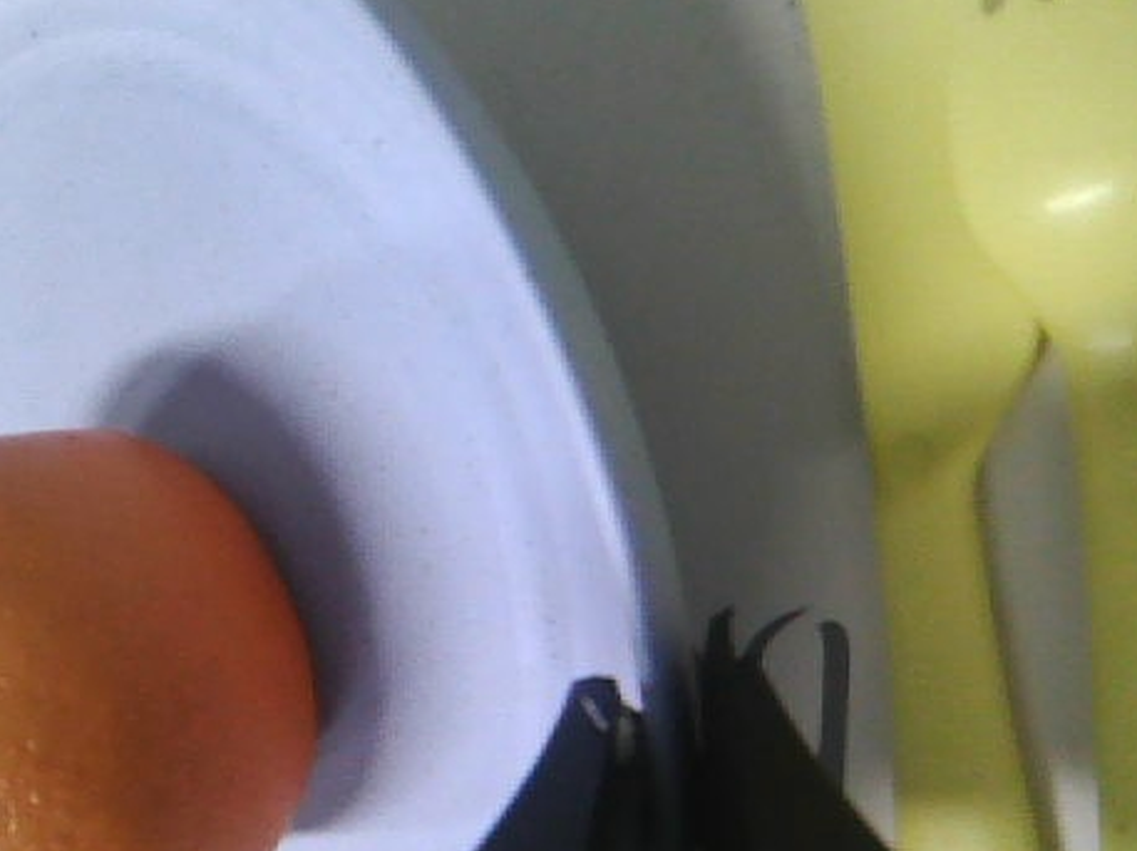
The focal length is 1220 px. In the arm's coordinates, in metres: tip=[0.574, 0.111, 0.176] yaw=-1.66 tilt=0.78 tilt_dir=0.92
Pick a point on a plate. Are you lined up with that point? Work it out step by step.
Plate: pixel (177, 202)
Going straight down, the gripper lands at: (865, 708)
Error right in the image ≈ -0.085 m
Error up in the image ≈ 0.068 m
Image right, in the arm's axes = (cos(yaw), sin(yaw)) = (cos(-1.66), sin(-1.66)) = (-0.089, -0.996)
Image up, in the arm's axes = (-sin(yaw), cos(yaw)) = (0.996, -0.089)
Move = error right × image right + error up × image up = -0.085 × (-0.089, -0.996) + 0.068 × (0.996, -0.089) = (0.075, 0.079) m
Target = tip + move = (0.574, 0.111) + (0.075, 0.079) = (0.649, 0.190) m
Length of the move = √(0.075² + 0.079²) = 0.109 m
Lined up (within 0.02 m)? 0.109 ≥ 0.02, so no
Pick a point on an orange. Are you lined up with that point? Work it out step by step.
Orange: pixel (90, 686)
Going straight down, the gripper lands at: (865, 708)
Error right in the image ≈ -0.058 m
Error up in the image ≈ 0.007 m
Image right, in the arm's axes = (cos(yaw), sin(yaw)) = (cos(-1.66), sin(-1.66)) = (-0.089, -0.996)
Image up, in the arm's axes = (-sin(yaw), cos(yaw)) = (0.996, -0.089)
Move = error right × image right + error up × image up = -0.058 × (-0.089, -0.996) + 0.007 × (0.996, -0.089) = (0.012, 0.057) m
Target = tip + move = (0.574, 0.111) + (0.012, 0.057) = (0.586, 0.168) m
Length of the move = √(0.012² + 0.057²) = 0.058 m
Lined up (within 0.02 m)? 0.058 ≥ 0.02, so no
